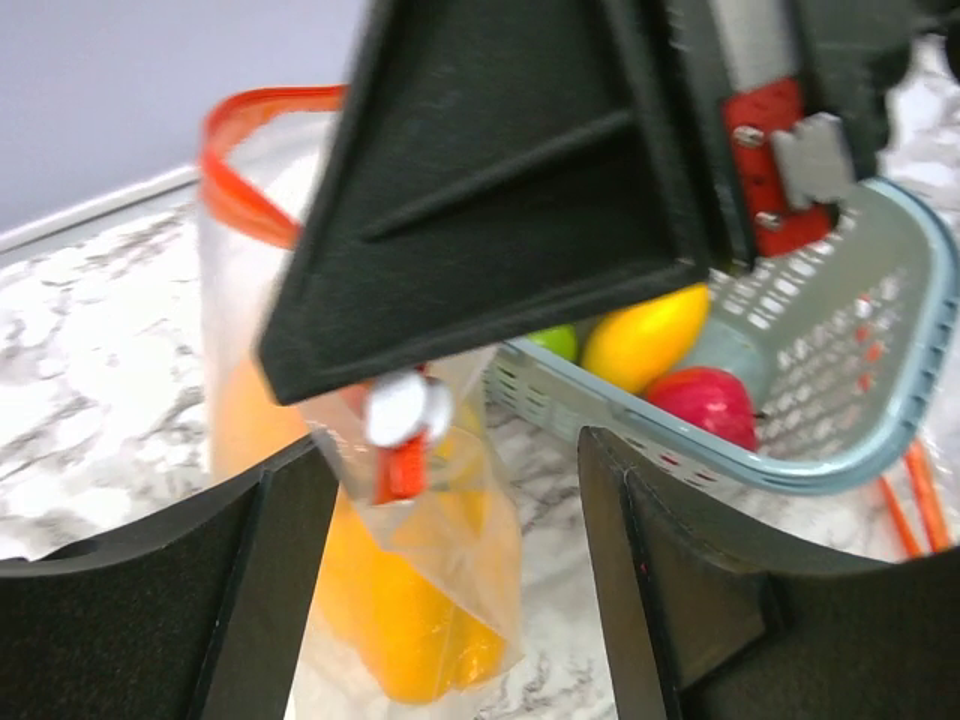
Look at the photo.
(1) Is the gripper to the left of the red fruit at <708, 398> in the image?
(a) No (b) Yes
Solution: (b)
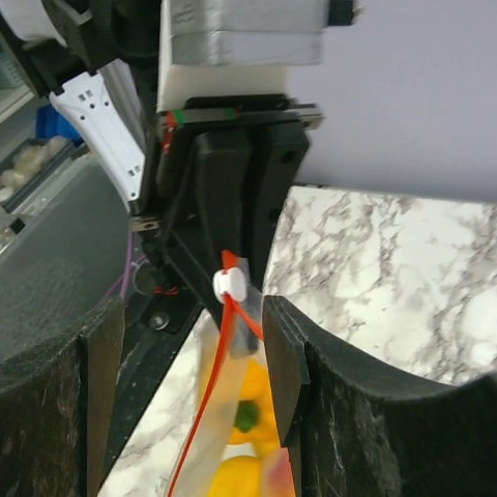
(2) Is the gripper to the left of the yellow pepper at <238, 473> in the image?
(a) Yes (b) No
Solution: (a)
